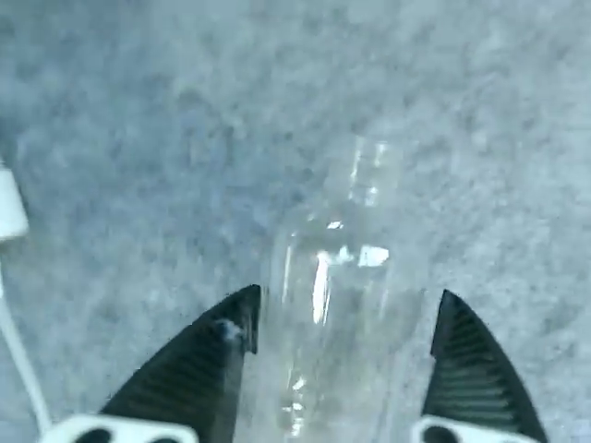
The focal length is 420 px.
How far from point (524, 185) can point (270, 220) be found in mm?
78

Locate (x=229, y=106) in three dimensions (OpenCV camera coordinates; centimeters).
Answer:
(-2.1, -3.2, 11.7)

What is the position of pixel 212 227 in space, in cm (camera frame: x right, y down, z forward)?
(-2.8, 0.2, 12.7)

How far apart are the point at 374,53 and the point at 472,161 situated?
0.140 ft

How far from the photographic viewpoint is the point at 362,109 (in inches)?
4.67

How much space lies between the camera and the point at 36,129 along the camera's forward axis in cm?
11.7

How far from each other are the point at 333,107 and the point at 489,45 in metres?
0.046

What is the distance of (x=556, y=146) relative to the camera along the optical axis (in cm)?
12.4

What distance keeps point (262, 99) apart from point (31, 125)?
6.5 centimetres

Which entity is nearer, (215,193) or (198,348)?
(198,348)

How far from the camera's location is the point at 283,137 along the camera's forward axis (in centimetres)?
12.0

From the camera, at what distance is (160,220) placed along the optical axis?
0.126 meters

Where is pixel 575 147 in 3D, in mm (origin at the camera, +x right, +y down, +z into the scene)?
(81, -22, 125)

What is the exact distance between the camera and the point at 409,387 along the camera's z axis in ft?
0.452

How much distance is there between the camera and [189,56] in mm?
113

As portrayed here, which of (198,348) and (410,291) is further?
(410,291)

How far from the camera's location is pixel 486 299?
138mm

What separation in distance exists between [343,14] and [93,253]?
10.1cm

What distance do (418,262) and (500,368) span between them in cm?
4.6

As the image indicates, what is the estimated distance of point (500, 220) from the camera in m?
0.130
